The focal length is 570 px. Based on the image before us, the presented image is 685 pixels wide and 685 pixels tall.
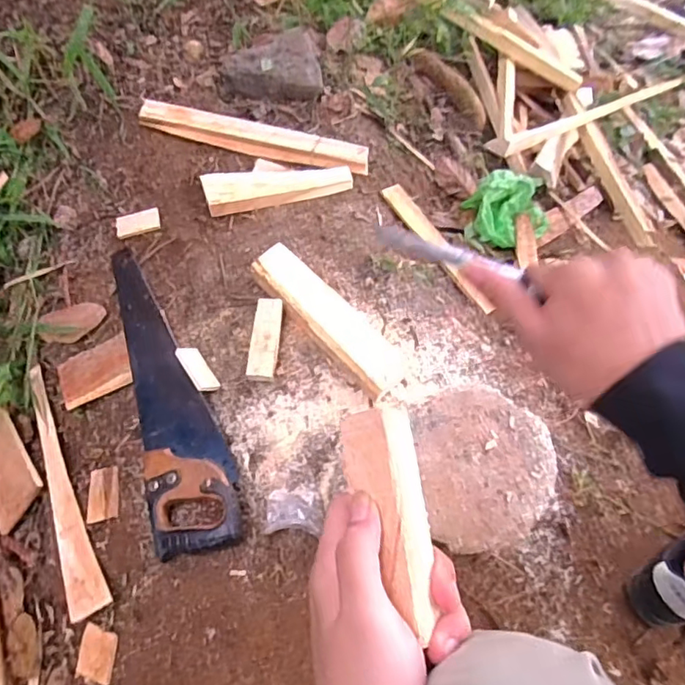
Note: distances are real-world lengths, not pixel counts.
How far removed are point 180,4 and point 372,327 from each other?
78.0cm

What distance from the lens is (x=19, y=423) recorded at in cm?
89.1

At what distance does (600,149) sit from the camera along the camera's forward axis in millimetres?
1208

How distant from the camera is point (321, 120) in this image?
3.433ft

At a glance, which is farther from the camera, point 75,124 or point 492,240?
point 492,240

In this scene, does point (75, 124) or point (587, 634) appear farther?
point (75, 124)

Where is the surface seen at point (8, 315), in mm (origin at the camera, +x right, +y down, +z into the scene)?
(-567, -45, 943)

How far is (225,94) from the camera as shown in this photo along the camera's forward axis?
105.0cm

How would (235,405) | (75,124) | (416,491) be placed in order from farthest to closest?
(75,124) → (235,405) → (416,491)

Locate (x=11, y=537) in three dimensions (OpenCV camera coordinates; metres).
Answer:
(-0.488, 0.288, 0.813)

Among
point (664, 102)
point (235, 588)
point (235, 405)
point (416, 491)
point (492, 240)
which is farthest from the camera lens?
point (664, 102)

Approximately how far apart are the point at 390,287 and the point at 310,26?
625 millimetres

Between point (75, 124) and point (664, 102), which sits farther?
point (664, 102)

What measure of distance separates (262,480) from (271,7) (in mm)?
944

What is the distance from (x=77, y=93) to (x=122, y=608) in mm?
851

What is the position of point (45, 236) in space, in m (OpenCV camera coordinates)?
(-0.506, -0.180, 0.953)

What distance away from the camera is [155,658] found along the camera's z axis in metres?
0.66

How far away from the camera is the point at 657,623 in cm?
73.8

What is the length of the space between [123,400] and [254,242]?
12.57 inches

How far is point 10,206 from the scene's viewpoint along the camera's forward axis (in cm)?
95.2

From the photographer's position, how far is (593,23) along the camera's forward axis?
213.6 centimetres

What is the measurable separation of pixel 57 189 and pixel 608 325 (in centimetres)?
93.9

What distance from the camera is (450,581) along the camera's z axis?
0.29m
